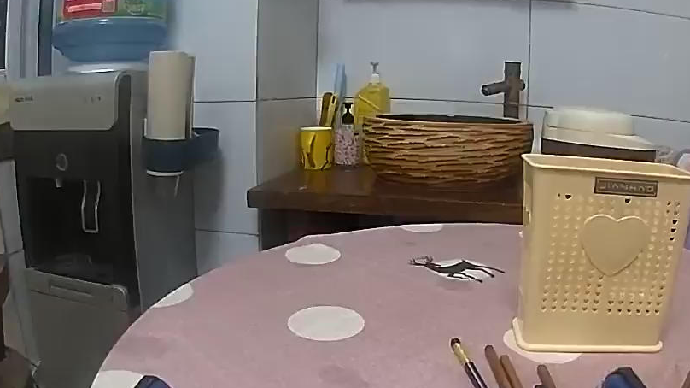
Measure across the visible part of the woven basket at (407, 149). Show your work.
Physical size ≈ 13.5 cm
Opposite edges: (445, 184), (448, 116)
Size in the image = √((448 − 445)² + (184 − 116)²) = 68 px
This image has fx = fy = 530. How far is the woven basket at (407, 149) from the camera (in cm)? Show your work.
Distance = focal length × physical size / size in the image = 530 × 13.5 / 68 = 105.2 cm
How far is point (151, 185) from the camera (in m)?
0.965
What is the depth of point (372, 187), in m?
1.084
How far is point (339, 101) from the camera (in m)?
1.398
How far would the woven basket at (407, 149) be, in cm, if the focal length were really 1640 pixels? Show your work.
Distance = focal length × physical size / size in the image = 1640 × 13.5 / 68 = 325.6 cm
